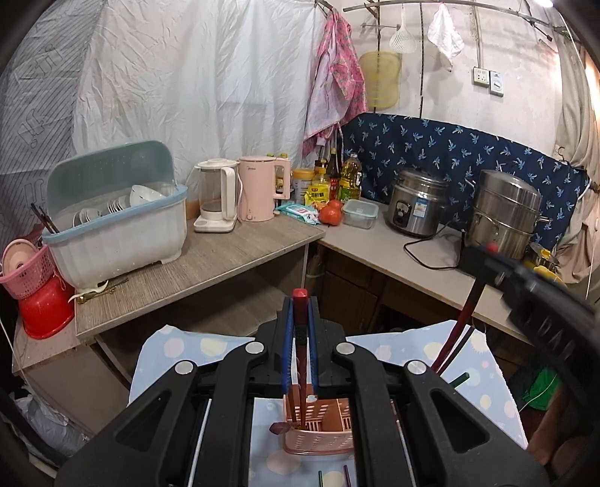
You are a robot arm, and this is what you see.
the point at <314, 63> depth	94 cm
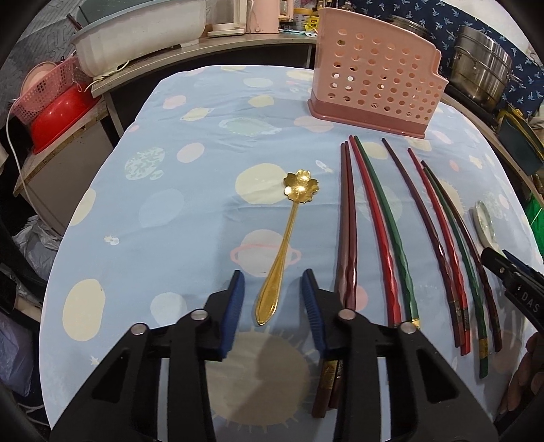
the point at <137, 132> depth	23 cm
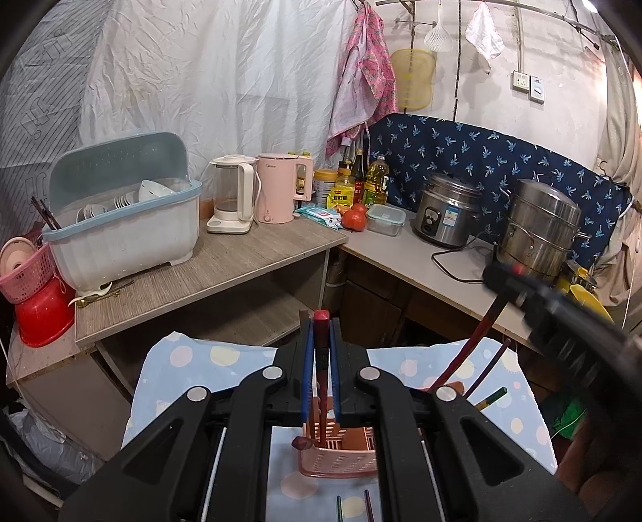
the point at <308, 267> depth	92 cm
